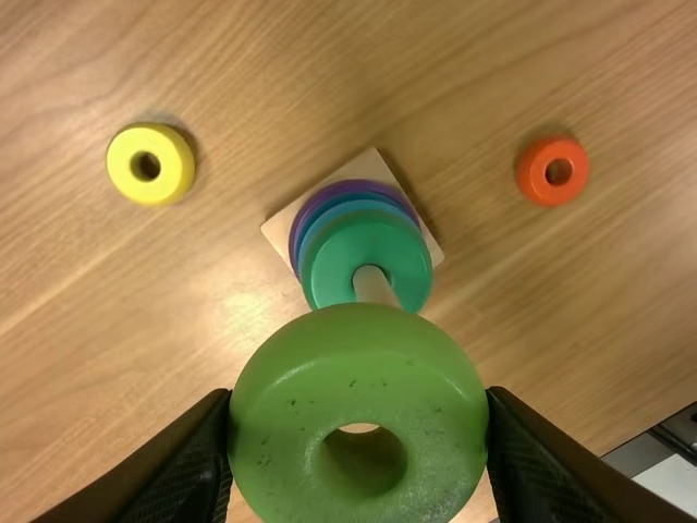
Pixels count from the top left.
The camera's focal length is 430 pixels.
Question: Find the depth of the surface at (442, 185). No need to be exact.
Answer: 0.28 metres.

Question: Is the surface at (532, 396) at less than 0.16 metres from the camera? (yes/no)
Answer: No.

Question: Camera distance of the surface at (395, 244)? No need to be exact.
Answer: 0.19 metres.

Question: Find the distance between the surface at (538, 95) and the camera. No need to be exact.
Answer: 0.27 metres.

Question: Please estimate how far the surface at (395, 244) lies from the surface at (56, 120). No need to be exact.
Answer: 0.22 metres.

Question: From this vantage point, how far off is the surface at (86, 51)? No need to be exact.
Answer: 0.24 metres.

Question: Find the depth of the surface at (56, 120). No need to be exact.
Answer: 0.25 metres.

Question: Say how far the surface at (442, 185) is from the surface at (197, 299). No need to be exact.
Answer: 0.18 metres.

